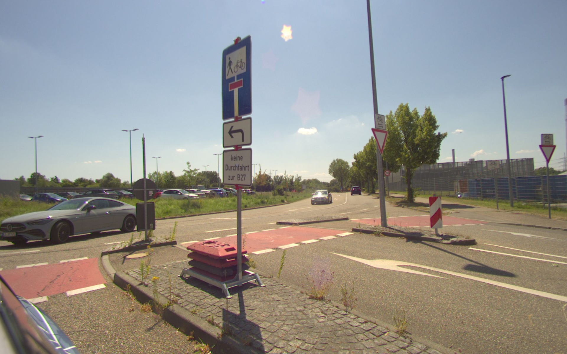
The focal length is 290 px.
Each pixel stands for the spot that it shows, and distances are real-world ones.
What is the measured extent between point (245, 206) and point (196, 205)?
4.84m

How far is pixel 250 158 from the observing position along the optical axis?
3335 millimetres

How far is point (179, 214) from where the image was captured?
22.2 metres

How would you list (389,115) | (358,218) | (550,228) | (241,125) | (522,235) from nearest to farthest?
(241,125), (522,235), (550,228), (358,218), (389,115)

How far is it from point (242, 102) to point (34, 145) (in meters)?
57.0

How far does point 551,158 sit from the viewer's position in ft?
39.0

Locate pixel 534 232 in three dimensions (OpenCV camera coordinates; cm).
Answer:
(750, 161, 865)

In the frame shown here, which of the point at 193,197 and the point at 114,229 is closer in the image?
the point at 114,229

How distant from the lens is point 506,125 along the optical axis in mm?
17279

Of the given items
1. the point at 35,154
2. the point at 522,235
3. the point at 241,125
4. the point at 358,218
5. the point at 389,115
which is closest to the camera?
the point at 241,125

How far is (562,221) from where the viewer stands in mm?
10619

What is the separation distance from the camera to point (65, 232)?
936 centimetres

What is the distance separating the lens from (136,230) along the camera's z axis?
1241 centimetres

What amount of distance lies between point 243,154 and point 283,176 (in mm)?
50193

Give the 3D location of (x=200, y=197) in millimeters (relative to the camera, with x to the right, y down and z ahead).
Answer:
(-7002, 1855, 26268)

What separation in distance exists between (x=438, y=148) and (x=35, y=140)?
55.6 m

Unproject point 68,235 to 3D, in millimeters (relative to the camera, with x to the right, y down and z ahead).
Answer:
(-6709, 1856, 9381)

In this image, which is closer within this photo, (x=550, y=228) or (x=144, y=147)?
(x=144, y=147)

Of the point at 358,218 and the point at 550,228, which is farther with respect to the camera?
the point at 358,218

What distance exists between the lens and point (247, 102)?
3409 mm

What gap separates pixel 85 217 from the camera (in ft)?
32.8

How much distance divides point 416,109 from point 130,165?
124 ft

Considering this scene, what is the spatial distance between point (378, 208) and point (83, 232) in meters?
16.7
